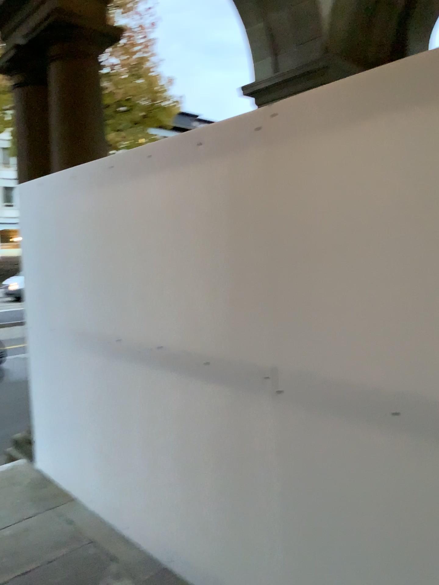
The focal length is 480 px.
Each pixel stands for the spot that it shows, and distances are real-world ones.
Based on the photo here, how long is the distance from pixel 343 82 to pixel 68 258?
7.06 ft

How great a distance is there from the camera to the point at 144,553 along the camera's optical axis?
8.43 feet

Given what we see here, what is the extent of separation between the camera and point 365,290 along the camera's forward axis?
156cm

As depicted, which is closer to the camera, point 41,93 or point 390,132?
point 390,132

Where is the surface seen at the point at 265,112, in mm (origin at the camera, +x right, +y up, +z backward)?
(177, 660, -1837)

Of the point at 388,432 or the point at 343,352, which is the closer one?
the point at 388,432

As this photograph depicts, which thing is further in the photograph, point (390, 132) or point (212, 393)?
point (212, 393)

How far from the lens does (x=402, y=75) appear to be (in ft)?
4.63

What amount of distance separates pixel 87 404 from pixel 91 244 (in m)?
1.05

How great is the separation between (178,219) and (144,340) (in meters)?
0.70

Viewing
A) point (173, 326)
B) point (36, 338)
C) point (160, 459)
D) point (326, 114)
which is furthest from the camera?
point (36, 338)

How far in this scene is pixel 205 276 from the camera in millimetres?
2145

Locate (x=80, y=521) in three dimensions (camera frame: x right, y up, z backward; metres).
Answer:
(-0.81, -1.37, -2.83)

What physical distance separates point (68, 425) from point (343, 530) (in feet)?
7.43

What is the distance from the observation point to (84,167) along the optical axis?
2938mm

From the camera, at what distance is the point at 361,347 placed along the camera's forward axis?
159 centimetres

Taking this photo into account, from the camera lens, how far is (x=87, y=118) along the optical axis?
3260 millimetres

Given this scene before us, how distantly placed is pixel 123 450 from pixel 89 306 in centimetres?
88

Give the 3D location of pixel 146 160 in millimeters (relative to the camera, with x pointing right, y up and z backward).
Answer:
(-363, 634, -2436)

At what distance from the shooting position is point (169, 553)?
8.12ft

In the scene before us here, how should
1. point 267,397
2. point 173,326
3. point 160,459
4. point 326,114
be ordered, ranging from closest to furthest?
point 326,114, point 267,397, point 173,326, point 160,459

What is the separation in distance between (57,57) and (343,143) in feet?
9.04

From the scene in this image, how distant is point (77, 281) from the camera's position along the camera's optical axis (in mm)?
3080
